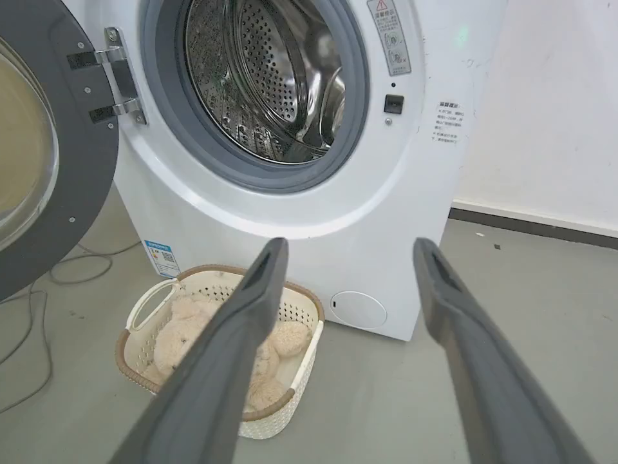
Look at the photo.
| point (158, 304) to point (144, 194) straight line (cm) | 21.3 |
| point (597, 270) to point (612, 443) straight line (cm) | 51.0 |
| point (88, 169) to point (77, 168) straight line (cm) | 1.6 |
| nearer to lens (point (144, 194) / point (88, 169)) | point (88, 169) |
| lens-to-point (597, 270) distance (cm) | 80.0 |
| camera depth of point (603, 138) (cm) | 69.9 |
